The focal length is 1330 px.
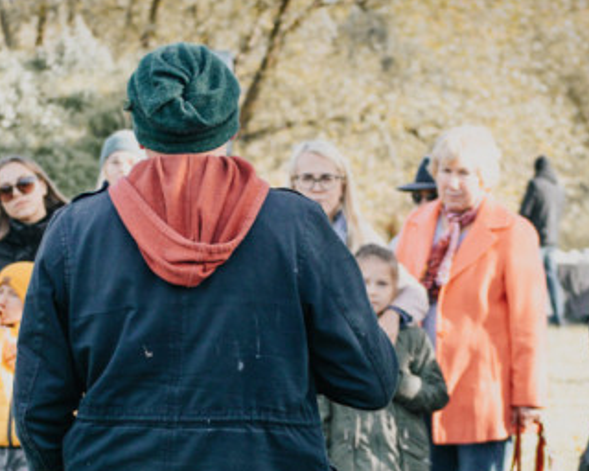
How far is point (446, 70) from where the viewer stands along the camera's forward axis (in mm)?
22504

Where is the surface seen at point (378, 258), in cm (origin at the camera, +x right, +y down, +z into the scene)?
(34, 10, 554)

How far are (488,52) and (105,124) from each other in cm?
725

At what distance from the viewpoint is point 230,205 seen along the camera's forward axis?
2592mm

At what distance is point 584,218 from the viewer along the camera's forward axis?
3765 centimetres

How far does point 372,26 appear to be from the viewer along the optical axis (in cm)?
2301

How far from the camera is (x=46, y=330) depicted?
8.68ft

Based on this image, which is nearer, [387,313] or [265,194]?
[265,194]

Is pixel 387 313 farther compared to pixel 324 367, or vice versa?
pixel 387 313

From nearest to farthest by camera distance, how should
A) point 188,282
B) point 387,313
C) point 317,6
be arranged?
point 188,282
point 387,313
point 317,6

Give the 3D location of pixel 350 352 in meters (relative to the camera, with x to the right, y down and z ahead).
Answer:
(0.11, 0.23, 2.66)

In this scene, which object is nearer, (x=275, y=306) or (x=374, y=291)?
(x=275, y=306)

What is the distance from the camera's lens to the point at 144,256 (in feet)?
8.36

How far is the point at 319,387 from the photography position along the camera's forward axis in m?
2.78

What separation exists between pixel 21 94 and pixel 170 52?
16098 mm

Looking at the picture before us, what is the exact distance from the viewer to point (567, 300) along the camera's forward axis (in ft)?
76.8

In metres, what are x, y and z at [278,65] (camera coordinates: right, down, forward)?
(-0.27, -2.81, 22.15)

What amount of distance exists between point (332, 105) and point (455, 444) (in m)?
16.1

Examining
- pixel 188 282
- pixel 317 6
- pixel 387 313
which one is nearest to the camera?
pixel 188 282

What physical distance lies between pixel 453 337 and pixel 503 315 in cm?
26

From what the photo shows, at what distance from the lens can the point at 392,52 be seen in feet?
74.7

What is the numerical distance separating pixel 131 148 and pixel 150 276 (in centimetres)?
349

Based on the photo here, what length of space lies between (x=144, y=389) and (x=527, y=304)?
12.2 feet
